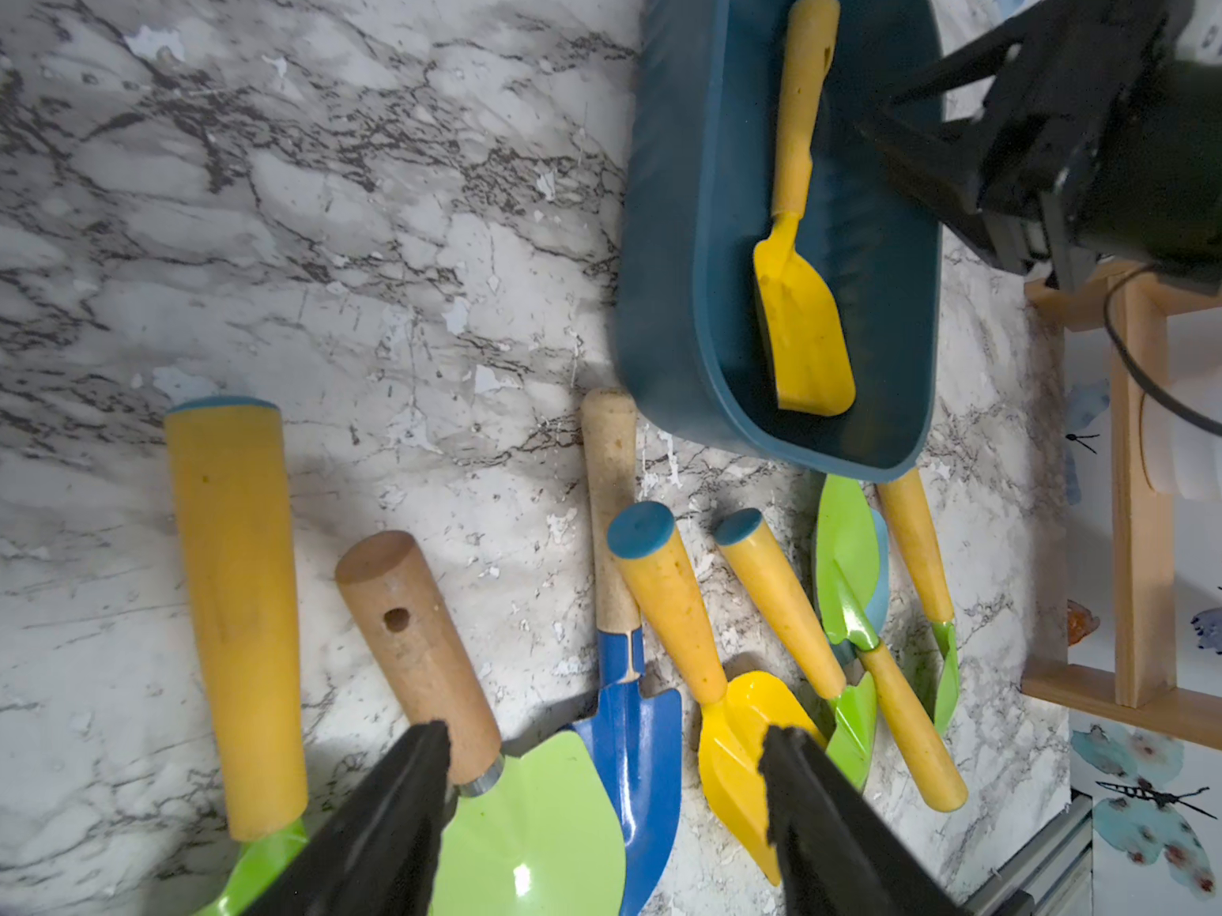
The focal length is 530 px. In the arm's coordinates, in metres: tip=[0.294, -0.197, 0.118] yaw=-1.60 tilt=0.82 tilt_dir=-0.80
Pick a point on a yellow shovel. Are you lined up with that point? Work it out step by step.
Yellow shovel: pixel (799, 311)
Going straight down, the gripper lands at: (446, 653)
Gap right in the image ≈ 0.181 m
Gap up in the image ≈ 0.132 m
Image right, in the arm's axes = (cos(yaw), sin(yaw)) = (cos(-1.60), sin(-1.60)) = (-0.029, -1.000)
Image up, in the arm's axes = (-sin(yaw), cos(yaw)) = (1.000, -0.029)
Move = gap right · image right + gap up · image up = 0.181 · (-0.029, -1.000) + 0.132 · (1.000, -0.029) = (0.127, -0.185) m
Goal = tip + move = (0.294, -0.197) + (0.127, -0.185) = (0.421, -0.382) m
Length of the move = √(0.127² + (-0.185)²) = 0.224 m
Lined up (within 0.02 m)? 0.224 ≥ 0.02, so no
